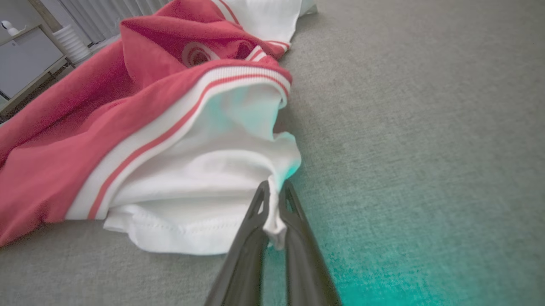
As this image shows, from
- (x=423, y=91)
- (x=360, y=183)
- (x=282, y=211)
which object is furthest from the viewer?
(x=423, y=91)

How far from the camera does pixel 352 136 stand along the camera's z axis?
115 mm

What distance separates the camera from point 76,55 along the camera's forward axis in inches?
94.17

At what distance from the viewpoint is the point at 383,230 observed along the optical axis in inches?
3.47

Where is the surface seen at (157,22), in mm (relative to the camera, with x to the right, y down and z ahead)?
(-84, -108, 149)

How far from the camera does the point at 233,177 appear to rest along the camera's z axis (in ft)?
0.342

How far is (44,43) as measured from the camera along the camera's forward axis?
1.960 meters

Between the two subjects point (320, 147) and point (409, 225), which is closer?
point (409, 225)

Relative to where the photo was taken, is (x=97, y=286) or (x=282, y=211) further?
(x=97, y=286)

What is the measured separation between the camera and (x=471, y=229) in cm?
8.1

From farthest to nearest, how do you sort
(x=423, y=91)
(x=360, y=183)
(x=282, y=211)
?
(x=423, y=91) → (x=360, y=183) → (x=282, y=211)

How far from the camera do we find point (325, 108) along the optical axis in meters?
0.131

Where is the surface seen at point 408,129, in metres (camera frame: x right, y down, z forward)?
(0.072, -0.021, 0.110)

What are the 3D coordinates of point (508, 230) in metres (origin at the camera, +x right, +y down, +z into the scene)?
(0.093, 0.024, 0.078)

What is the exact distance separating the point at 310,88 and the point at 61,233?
0.185 m

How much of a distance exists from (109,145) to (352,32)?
201 millimetres

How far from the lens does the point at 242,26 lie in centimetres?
19.2

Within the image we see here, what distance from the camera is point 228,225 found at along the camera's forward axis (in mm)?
98

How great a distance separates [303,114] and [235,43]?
3.21 inches

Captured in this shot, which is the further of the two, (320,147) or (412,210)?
(320,147)

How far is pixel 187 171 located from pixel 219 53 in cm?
10.4

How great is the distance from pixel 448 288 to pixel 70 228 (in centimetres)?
19.6
